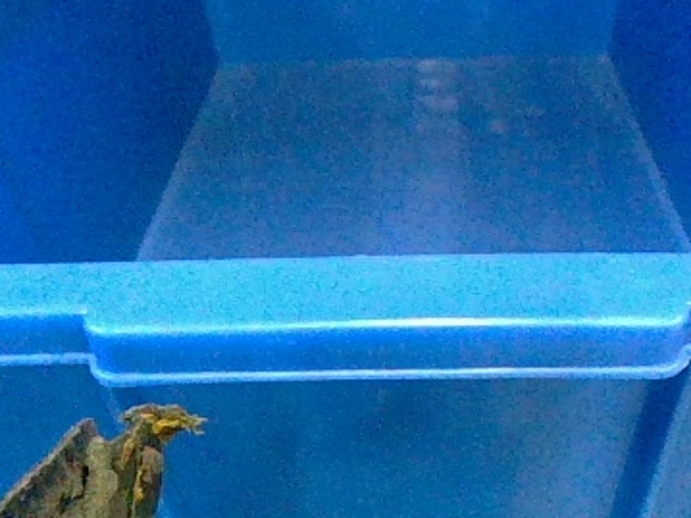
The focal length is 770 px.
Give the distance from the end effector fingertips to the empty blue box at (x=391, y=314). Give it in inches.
The empty blue box at (x=391, y=314) is 2.0 inches away.
